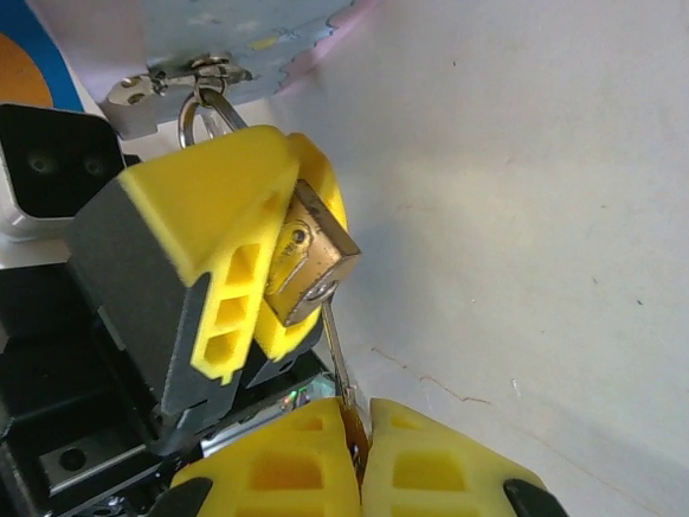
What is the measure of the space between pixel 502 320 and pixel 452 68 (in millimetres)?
62

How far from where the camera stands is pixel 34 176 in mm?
154

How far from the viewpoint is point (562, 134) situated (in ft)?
0.262

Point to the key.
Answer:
(340, 358)

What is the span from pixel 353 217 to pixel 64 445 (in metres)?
0.122

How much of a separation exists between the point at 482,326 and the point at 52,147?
154 mm

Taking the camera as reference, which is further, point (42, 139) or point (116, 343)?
point (42, 139)

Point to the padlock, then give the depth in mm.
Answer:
(308, 257), 110 mm

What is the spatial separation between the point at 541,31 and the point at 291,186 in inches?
2.36

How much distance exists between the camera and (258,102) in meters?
0.265

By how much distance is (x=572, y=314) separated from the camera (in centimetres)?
9.3

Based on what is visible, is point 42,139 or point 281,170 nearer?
point 281,170

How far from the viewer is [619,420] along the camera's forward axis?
9.1 centimetres

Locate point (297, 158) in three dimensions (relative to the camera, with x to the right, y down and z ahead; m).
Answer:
(-0.011, -0.023, 0.109)

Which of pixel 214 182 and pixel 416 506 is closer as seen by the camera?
pixel 416 506

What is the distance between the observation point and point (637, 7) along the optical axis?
0.200ft

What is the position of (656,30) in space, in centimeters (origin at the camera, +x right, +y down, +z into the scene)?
(4.1, -3.0, 6.0)

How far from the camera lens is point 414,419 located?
82 mm

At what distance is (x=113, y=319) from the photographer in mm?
113
